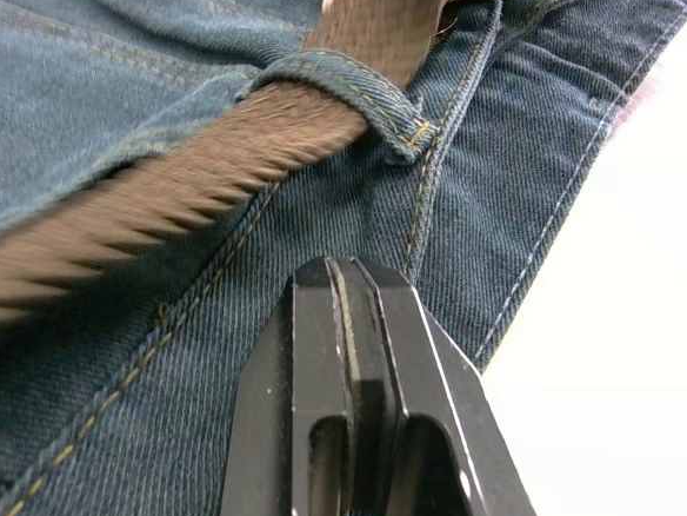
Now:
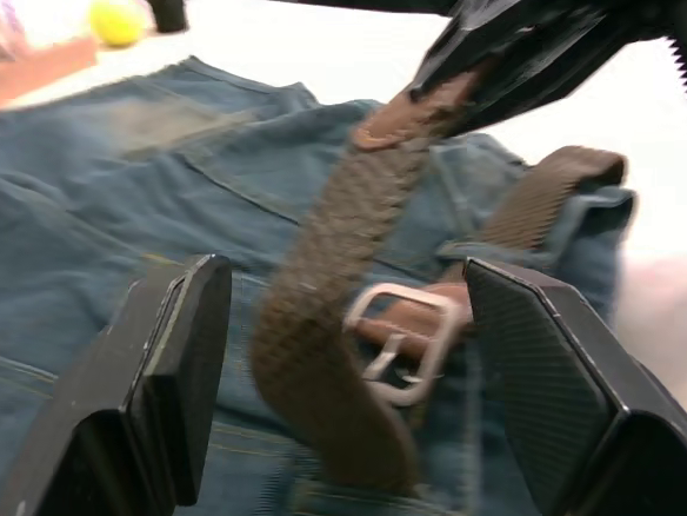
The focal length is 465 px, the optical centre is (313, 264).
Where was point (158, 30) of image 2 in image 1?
out of view
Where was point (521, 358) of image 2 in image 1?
on the gripper
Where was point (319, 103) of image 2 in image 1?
out of view
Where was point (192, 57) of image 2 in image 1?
out of view
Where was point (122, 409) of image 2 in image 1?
on the gripper
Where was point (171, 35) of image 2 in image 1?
out of view
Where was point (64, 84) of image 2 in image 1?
out of view
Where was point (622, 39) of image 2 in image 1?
out of view
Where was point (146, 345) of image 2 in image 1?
on the gripper
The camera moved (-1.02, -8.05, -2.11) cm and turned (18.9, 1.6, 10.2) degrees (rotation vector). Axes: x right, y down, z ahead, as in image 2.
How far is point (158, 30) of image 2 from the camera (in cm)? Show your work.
Same point in image 1: out of view, so can't triangulate
Estimated depth ≈ 67.0 cm
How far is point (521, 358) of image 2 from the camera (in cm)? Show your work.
Same point in image 1: it moves with the camera, so can't triangulate
Estimated depth ≈ 7.5 cm
